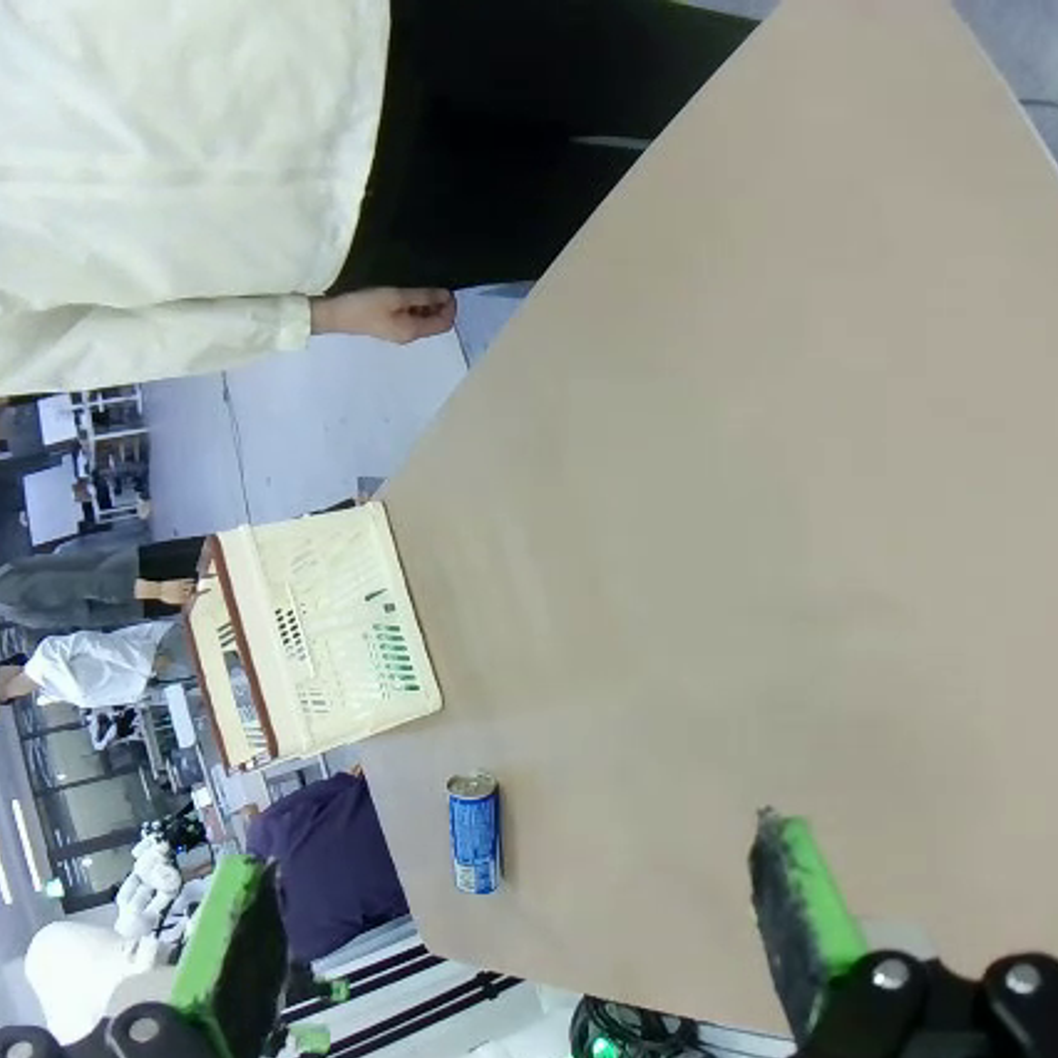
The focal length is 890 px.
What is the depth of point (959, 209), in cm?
35.8
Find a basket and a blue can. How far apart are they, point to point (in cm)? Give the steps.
Basket: at (311, 651), depth ≈ 95.4 cm
Blue can: at (475, 795), depth ≈ 90.7 cm
Offset in the image plane ≈ 23.3 cm
Depth offset = 95.4 - 90.7 = 4.7 cm
Total distance = sqrt(offset in the image plane^2 + depth offset^2) = sqrt(23.3^2 + 4.7^2) = 23.8 cm
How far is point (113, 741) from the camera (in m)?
6.859
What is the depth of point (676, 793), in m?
0.662
